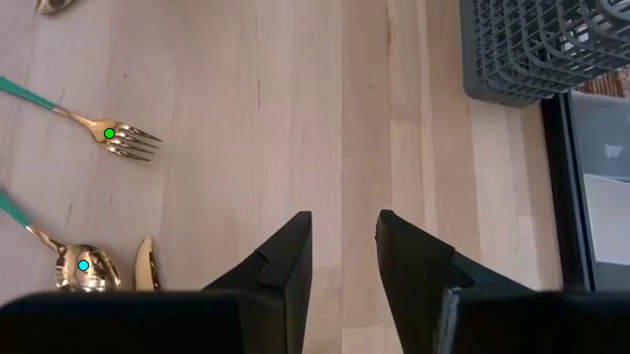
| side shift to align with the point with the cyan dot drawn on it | left 16 cm |
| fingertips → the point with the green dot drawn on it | 21 cm |
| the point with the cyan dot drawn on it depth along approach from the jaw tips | 7 cm |
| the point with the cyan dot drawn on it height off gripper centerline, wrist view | down 7 cm |
